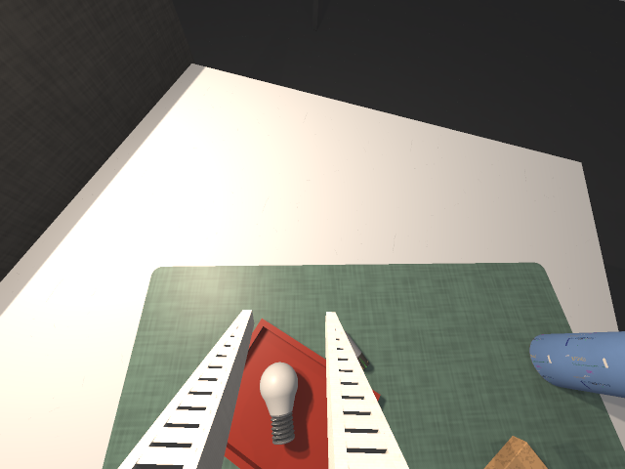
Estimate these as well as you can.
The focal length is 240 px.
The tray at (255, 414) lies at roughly 29.4 cm from the camera.
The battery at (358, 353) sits 31.8 cm from the camera.
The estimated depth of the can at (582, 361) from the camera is 27.3 cm.
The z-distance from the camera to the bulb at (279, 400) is 26.7 cm.
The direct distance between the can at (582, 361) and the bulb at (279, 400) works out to 34.8 cm.
